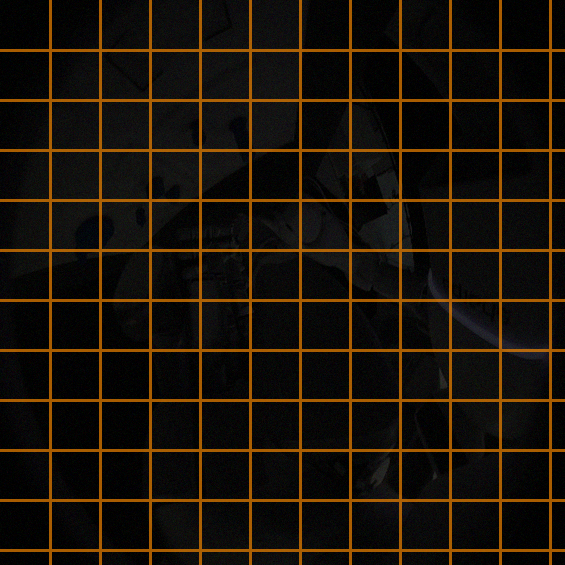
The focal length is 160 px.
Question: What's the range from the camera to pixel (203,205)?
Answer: Estimated at 0.307m.

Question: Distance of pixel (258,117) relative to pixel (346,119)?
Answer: About 1.666m apart.

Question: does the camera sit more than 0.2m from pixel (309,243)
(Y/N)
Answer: Y

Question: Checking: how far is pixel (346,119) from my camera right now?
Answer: 1.162m or so.

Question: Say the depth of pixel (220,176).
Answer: The depth is 0.240m.

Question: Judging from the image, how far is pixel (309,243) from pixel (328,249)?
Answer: Roughly 0.053m.

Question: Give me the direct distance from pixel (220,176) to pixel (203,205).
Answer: Roughly 0.093m in a straight line.

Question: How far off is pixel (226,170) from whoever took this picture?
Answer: Pixel (226,170) sits about 0.235m away.

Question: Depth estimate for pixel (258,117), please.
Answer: It's roughly 0.150m from the lens.

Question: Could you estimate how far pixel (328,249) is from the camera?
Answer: Estimated at 0.388m.

